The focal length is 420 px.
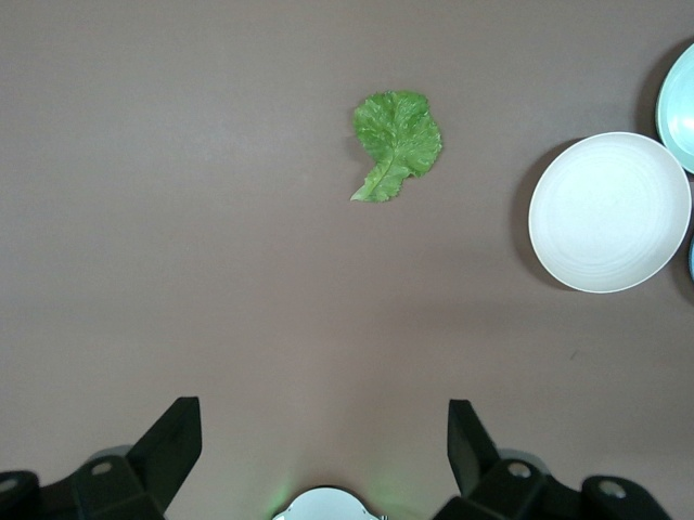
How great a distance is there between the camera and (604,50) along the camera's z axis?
0.574 meters

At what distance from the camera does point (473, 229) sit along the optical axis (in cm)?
62.3

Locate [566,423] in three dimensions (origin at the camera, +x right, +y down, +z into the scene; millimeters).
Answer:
(352, 258, 679)

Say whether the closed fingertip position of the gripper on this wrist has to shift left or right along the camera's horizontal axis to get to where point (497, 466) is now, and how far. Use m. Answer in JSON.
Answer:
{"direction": "right", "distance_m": 0.049}

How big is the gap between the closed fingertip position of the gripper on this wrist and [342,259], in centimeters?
47.5

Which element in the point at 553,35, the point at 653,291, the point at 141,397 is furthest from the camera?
the point at 141,397

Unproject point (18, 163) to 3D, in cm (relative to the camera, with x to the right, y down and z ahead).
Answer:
(-48.8, -15.0, 61.4)

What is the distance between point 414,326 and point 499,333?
132mm

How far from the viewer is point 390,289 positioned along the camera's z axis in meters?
0.642

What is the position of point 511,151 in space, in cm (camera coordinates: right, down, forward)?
(23.1, -16.3, 60.1)

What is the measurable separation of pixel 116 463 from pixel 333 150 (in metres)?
0.541

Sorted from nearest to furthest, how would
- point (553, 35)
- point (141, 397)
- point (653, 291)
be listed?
point (553, 35), point (653, 291), point (141, 397)

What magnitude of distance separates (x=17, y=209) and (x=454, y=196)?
653 mm

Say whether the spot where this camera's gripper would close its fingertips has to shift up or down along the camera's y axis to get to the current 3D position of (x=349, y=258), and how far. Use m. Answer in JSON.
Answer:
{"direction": "up", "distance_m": 0.072}

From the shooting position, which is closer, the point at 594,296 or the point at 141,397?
the point at 594,296

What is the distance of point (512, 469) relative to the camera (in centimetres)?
10.5

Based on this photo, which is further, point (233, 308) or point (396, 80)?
point (233, 308)

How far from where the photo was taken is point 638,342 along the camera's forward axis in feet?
2.137

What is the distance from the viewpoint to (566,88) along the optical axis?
22.97 inches

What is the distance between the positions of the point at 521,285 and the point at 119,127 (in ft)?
2.088

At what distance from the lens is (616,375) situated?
66.2 centimetres

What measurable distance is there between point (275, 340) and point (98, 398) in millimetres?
314

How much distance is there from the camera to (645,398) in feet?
2.194

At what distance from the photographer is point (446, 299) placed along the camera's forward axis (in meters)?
0.643

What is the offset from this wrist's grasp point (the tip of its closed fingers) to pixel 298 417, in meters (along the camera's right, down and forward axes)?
(-0.074, 0.188, 0.520)

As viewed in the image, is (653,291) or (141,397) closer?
(653,291)

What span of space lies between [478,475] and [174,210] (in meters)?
0.606
